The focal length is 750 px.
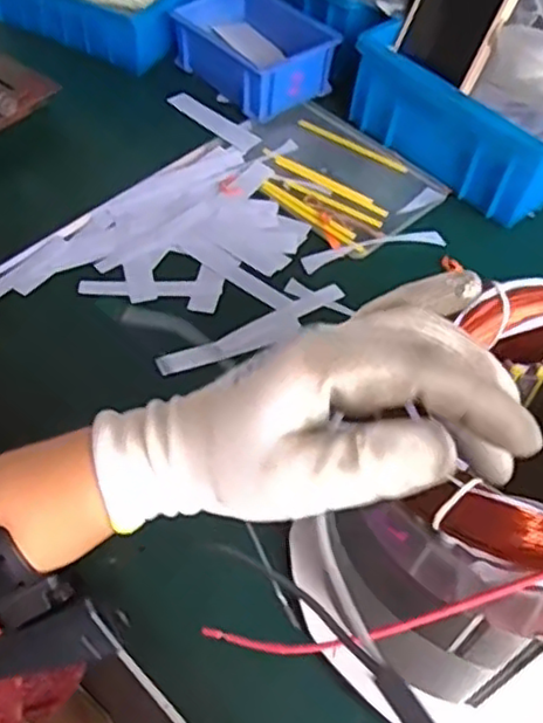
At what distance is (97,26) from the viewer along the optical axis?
733 mm

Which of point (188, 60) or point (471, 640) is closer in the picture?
point (471, 640)

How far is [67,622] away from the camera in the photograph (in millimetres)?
322

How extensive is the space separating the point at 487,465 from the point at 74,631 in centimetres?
18.9

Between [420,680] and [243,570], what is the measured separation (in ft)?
0.362

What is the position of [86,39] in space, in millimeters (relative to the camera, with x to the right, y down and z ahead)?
(-188, -324, 741)

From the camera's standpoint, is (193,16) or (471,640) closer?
(471,640)

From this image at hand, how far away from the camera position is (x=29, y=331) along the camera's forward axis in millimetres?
553

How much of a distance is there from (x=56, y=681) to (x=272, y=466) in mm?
701

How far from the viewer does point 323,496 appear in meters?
0.260

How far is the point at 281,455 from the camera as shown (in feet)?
0.853

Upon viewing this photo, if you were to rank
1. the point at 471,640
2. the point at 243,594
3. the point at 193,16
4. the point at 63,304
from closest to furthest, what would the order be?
the point at 471,640
the point at 243,594
the point at 63,304
the point at 193,16

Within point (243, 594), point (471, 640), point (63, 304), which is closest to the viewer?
point (471, 640)

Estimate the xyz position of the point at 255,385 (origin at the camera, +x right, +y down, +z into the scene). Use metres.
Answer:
(-0.007, 0.009, 0.272)

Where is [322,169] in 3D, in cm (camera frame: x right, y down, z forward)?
(4.2, -17.0, 67.7)

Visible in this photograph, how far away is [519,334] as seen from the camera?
13.54 inches

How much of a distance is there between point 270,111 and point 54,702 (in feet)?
2.298

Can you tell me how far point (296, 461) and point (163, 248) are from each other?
37.4cm

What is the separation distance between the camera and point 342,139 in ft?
2.308

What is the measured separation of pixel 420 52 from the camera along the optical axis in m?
0.670

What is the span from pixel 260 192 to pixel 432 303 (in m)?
0.359

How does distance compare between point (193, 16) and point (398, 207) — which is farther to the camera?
point (193, 16)

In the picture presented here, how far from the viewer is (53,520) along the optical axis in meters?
0.303
